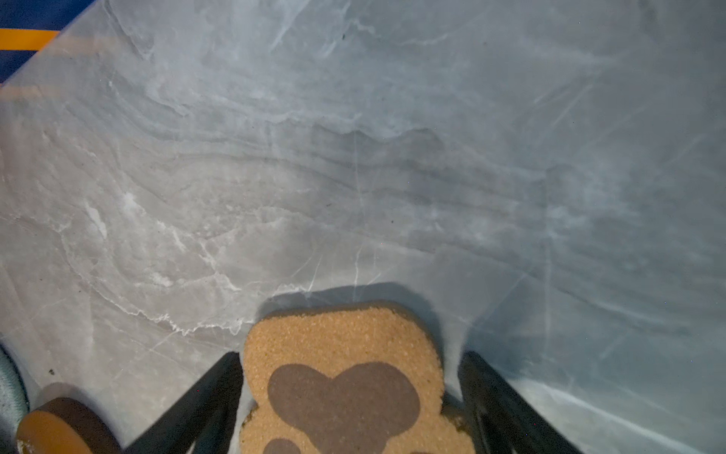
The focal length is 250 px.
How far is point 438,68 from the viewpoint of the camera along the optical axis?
3.55 inches

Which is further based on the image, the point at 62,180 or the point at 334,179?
the point at 62,180

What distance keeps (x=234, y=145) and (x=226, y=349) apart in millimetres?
96

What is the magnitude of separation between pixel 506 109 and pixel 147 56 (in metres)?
0.167

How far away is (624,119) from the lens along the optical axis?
0.252 ft

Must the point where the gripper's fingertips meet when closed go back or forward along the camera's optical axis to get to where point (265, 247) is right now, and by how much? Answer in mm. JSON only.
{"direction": "forward", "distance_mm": 25}

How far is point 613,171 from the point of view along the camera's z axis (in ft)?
0.259

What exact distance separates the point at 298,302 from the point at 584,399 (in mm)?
111

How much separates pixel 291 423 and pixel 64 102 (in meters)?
0.211

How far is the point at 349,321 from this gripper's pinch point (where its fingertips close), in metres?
0.015

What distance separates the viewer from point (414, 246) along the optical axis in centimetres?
9.9

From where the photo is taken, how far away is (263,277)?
0.121m

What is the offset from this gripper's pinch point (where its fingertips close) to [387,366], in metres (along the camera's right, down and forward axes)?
(0.014, 0.003, 0.006)

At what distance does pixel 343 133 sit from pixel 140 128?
0.372 feet

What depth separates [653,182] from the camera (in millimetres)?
76

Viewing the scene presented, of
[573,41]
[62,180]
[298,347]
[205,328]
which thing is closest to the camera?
[573,41]

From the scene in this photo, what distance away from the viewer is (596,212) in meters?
0.081

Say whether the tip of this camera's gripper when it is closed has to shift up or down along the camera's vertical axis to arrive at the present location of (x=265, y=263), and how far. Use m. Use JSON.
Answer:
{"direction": "up", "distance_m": 0.031}

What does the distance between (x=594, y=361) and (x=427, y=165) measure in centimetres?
8.3

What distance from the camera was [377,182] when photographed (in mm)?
101

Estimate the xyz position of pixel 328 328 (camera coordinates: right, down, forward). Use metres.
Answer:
(-0.011, 0.042, 0.106)

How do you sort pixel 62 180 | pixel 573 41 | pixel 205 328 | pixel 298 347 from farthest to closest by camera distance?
pixel 62 180, pixel 205 328, pixel 298 347, pixel 573 41

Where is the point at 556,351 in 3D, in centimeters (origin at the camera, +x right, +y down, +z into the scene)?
(7.0, 4.3, 8.8)

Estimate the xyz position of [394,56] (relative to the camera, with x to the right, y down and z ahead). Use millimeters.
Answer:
(15, -56, 94)

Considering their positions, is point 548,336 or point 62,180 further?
point 62,180

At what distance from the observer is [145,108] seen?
13.2 centimetres
